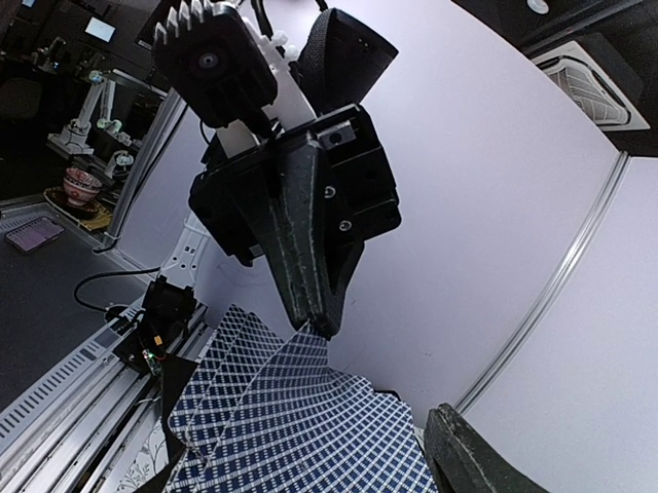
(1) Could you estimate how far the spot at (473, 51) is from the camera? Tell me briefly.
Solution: I'd estimate 0.68 m.
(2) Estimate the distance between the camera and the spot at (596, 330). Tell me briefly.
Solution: Around 0.61 m.
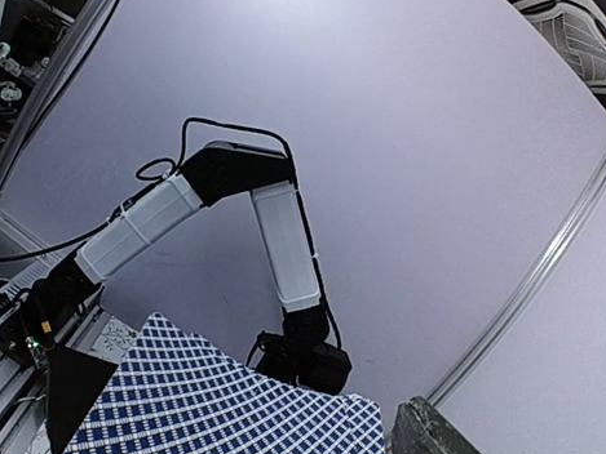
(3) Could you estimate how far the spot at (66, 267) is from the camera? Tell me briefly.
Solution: I'd estimate 0.53 m.
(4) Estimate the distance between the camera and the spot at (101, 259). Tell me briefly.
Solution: Around 0.53 m.
